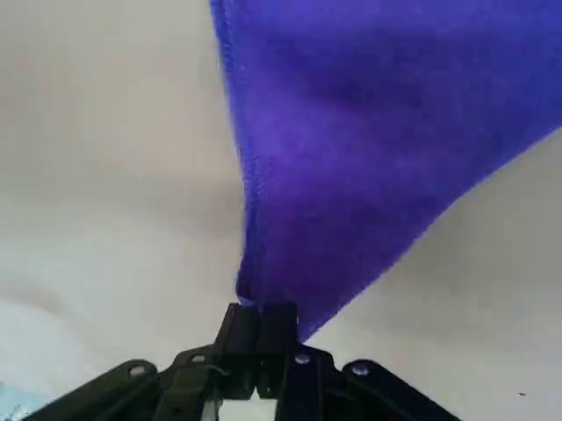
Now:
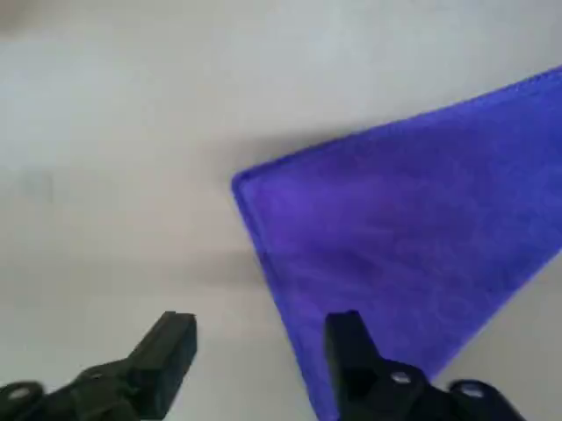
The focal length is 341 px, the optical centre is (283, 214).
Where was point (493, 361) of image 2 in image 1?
[470, 234]
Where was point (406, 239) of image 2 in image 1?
[412, 66]
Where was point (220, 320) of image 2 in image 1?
[179, 149]
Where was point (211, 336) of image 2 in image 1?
[168, 167]
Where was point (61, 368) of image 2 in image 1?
[10, 187]
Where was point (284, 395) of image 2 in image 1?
[241, 242]
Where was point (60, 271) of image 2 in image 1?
out of view
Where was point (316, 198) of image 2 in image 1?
out of view
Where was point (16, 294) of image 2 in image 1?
out of view
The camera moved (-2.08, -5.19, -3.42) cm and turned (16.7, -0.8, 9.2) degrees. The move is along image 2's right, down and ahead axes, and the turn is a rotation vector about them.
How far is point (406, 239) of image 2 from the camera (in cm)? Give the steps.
Match in image 1: (412, 66)
Lens distortion: small
With the camera's turn undone = (412, 66) rotated by (-16.7, 0.8, -9.2) degrees = (391, 156)
Disparity in y = 156 - 239 = -83 px
Pixels from centre = 156 - 214 = -58 px
Depth = (focal length · move down - pixels from centre · move ahead) / disparity = (341 · (-5.19) - (-58) · (-3.42)) / (-83) = (-1769.79 - 198.36) / (-83) = -1968.15 / (-83) = 23.7 cm
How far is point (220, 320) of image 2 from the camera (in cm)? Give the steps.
Match in image 1: (179, 149)
Lens distortion: small
With the camera's turn undone = (179, 149) rotated by (-16.7, 0.8, -9.2) degrees = (184, 266)
Disparity in y = 266 - 320 = -54 px
Pixels from centre = 266 - 214 = 52 px
Depth = (focal length · move down - pixels from centre · move ahead) / disparity = (341 · (-5.19) - 52 · (-3.42)) / (-54) = (-1769.79 - (-177.84)) / (-54) = -1591.95 / (-54) = 29.5 cm
